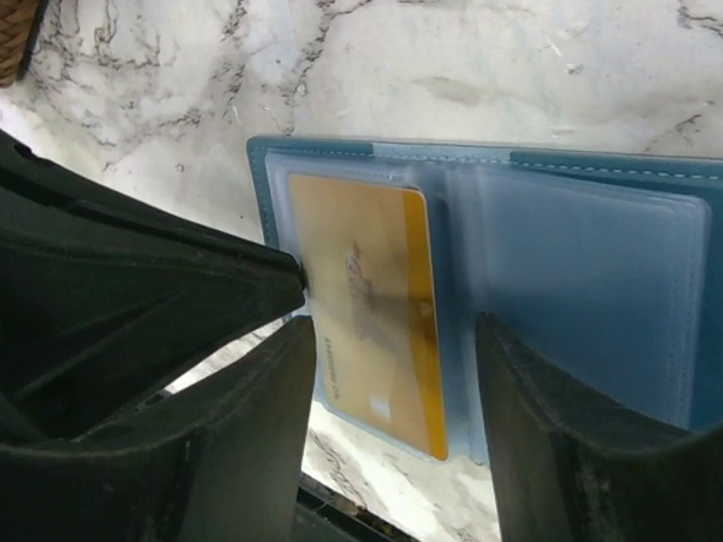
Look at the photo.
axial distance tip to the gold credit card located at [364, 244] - 24 millimeters.
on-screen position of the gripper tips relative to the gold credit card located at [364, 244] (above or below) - Below.
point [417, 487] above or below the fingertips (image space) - Below.
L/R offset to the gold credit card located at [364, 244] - 9 millimeters left.
